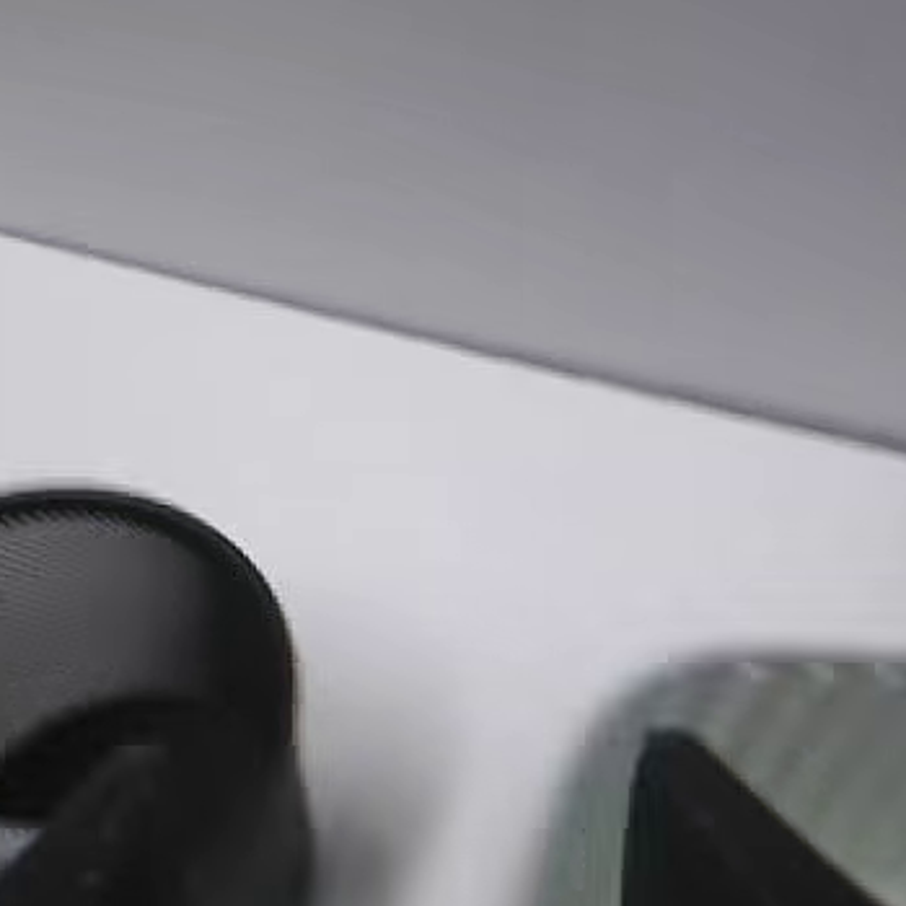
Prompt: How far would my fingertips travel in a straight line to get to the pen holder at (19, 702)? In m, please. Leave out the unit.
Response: 0.16

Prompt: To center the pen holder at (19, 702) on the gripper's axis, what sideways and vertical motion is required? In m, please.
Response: left by 0.08 / down by 0.06

